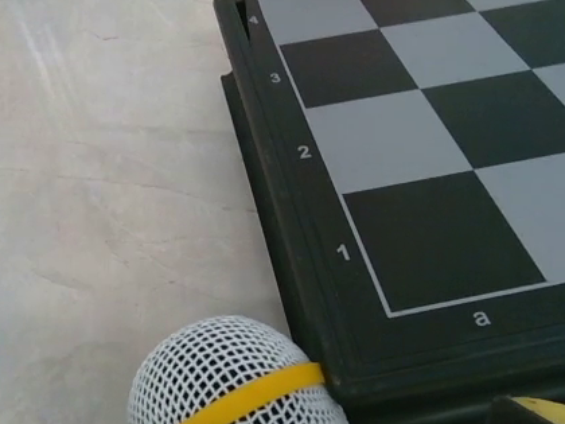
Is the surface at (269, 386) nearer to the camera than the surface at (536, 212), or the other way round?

surface at (269, 386)

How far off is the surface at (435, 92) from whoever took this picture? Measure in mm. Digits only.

187

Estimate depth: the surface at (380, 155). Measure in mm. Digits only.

166

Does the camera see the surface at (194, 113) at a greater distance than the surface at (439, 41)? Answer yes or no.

Yes

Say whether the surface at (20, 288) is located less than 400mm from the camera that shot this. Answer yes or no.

Yes

